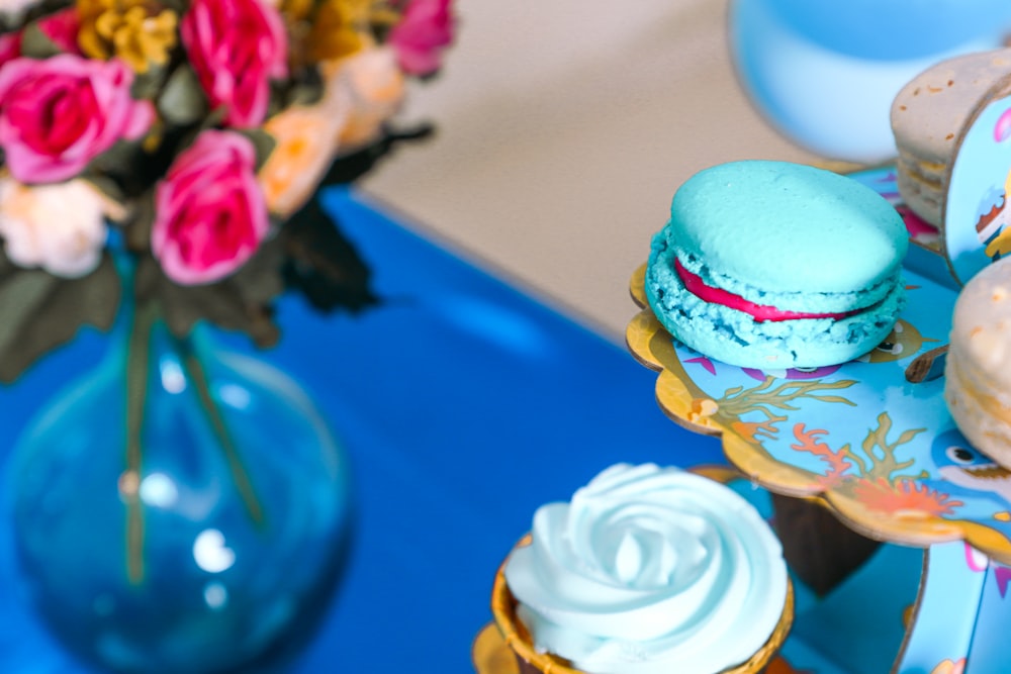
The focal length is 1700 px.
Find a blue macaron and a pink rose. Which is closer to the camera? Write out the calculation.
Blue macaron: pixel (777, 266), depth ≈ 32.7 cm
Pink rose: pixel (209, 209), depth ≈ 41.0 cm
Comparison: 32.7 < 41.0
Closer: blue macaron
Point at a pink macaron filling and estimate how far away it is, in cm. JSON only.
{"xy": [741, 302], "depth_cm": 33.3}
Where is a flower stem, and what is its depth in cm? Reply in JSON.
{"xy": [135, 434], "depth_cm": 50.0}
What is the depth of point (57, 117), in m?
0.392
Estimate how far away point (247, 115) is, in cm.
41.6
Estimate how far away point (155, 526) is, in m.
0.513
